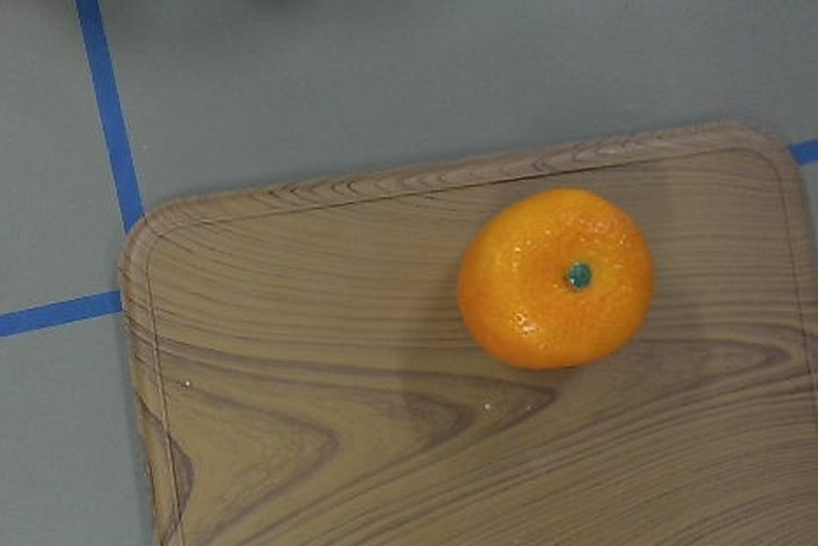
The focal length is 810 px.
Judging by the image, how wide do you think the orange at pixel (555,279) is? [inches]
2.9 in or so.
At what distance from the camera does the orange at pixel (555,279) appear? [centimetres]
I'd say 30.6 cm.
